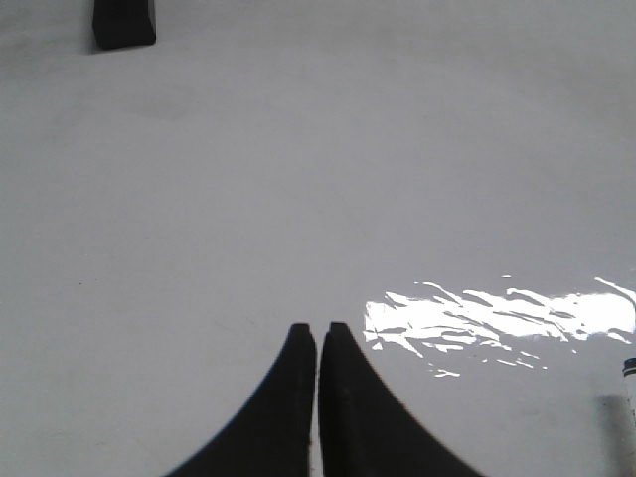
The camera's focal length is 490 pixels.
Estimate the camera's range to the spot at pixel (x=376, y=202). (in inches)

13.2 inches.

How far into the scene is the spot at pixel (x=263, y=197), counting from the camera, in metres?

0.337 metres.

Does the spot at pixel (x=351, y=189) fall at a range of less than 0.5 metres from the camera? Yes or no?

Yes.

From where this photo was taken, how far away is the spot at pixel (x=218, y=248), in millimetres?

312 millimetres.

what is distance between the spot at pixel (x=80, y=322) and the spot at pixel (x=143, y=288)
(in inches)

1.5 inches.

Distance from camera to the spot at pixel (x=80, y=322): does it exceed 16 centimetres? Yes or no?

Yes.

